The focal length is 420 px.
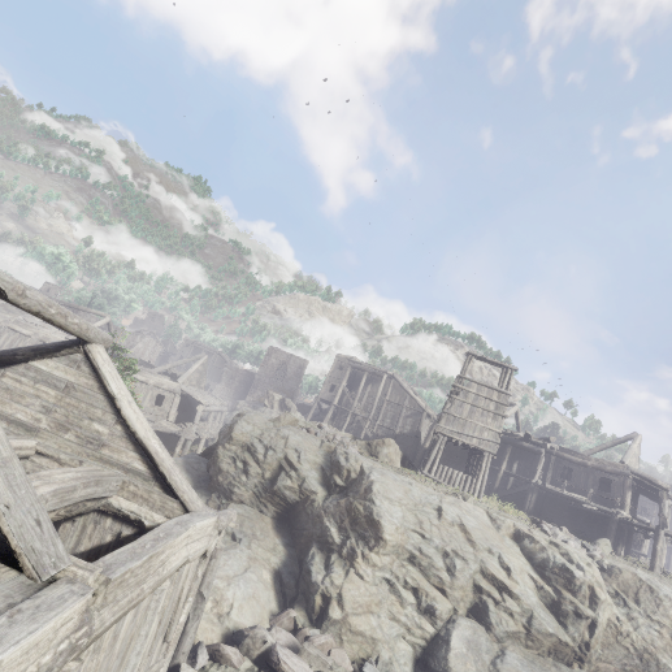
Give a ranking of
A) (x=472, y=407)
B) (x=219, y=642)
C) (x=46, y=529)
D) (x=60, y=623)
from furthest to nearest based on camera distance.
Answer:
(x=472, y=407) > (x=219, y=642) > (x=46, y=529) > (x=60, y=623)

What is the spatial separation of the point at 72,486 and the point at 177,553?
2.29m

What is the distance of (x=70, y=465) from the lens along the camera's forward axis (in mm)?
9514

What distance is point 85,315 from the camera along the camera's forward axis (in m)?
49.0

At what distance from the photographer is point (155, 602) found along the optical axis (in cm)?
701

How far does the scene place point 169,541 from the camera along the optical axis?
6876 mm

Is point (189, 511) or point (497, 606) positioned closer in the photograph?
point (189, 511)

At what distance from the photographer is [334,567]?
583 inches

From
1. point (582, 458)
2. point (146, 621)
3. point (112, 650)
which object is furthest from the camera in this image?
point (582, 458)

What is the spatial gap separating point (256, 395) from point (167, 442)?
81.8ft

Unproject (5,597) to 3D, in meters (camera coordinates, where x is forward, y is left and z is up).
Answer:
(4.36, 3.40, -2.73)

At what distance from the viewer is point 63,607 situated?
14.5 feet

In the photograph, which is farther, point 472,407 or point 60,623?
point 472,407

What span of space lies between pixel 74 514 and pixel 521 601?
603 inches

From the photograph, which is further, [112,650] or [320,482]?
[320,482]

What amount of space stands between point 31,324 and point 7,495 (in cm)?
3559

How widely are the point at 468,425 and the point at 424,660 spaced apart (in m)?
13.5

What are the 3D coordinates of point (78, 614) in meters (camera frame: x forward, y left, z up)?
(4.70, 2.87, -3.15)

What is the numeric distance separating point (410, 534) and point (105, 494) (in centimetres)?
1126

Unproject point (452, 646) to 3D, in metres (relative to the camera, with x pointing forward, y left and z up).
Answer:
(13.32, -3.93, -10.42)

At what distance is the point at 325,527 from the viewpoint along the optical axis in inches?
642

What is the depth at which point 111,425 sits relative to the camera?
9.92 meters

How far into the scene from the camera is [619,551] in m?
24.6
